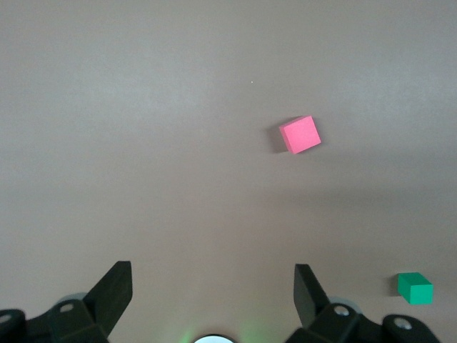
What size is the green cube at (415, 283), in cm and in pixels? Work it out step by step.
Physical size ≈ 7.2 cm
Opposite edges: (415, 272), (415, 304)
Apparent size = 304 - 272 = 32 px
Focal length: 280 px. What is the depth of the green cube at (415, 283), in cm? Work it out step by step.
Distance = focal length · physical size / apparent size = 280 · 7.2 / 32 = 63.0 cm
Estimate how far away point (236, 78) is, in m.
0.590
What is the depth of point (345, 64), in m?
0.578
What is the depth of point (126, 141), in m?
0.624
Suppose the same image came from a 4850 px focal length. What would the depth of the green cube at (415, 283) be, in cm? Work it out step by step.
Distance = focal length · physical size / apparent size = 4850 · 7.2 / 32 = 1091.2 cm
